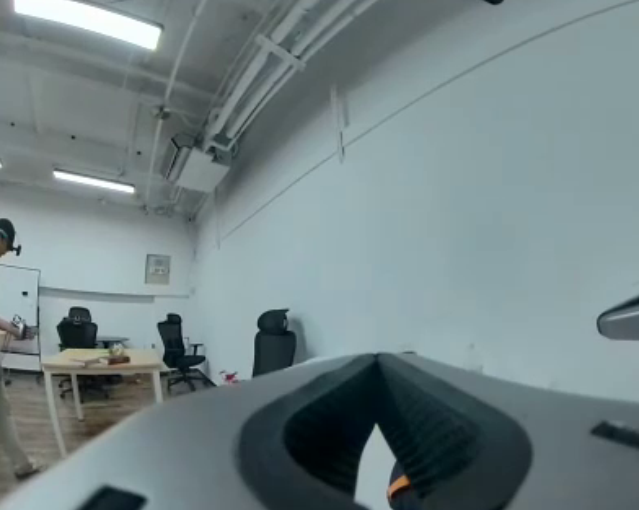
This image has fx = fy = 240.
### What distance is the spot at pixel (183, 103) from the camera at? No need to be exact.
approx. 2.5 meters

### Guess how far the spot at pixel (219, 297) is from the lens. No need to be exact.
approx. 3.4 meters

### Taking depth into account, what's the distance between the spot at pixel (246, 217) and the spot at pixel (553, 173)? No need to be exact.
approx. 2.7 meters

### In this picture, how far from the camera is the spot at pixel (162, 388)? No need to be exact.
approx. 3.4 meters

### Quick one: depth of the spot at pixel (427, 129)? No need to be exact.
approx. 1.0 meters

